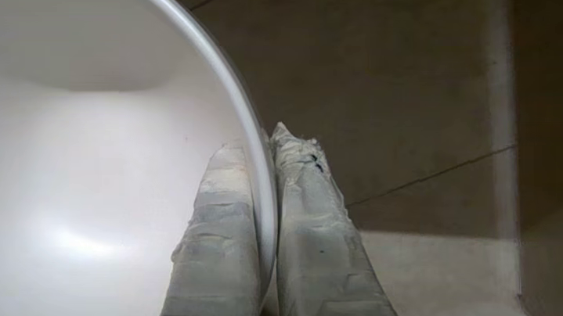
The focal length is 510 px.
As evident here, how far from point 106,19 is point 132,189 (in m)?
0.045

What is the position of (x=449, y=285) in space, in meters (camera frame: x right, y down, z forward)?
(0.215, 0.167, 0.677)

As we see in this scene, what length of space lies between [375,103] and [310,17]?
145mm

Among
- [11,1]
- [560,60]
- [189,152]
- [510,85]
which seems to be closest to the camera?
[11,1]

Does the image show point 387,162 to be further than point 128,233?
Yes

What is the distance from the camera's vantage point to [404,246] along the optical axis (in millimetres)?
684

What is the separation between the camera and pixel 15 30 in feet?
0.355

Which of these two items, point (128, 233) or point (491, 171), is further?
point (491, 171)

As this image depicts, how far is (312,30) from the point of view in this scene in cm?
69.5

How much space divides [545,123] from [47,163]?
505mm

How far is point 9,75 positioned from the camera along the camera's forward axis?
117 millimetres

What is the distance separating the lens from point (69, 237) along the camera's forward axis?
0.131 meters

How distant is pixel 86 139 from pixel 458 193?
612mm

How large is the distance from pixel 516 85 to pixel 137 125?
569 mm

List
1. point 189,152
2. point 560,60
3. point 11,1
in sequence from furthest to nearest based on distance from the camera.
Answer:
point 560,60 → point 189,152 → point 11,1

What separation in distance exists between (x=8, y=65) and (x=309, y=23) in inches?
24.03

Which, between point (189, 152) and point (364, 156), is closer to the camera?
point (189, 152)

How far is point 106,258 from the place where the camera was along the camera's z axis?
0.428 ft

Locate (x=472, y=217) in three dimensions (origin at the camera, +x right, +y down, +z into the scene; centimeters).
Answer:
(24.1, 7.6, 67.2)

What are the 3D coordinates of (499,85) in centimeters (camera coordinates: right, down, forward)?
(26.9, -8.9, 66.6)

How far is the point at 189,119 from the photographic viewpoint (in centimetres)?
12.3

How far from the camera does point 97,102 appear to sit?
127 millimetres

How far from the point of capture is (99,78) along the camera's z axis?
0.403 feet
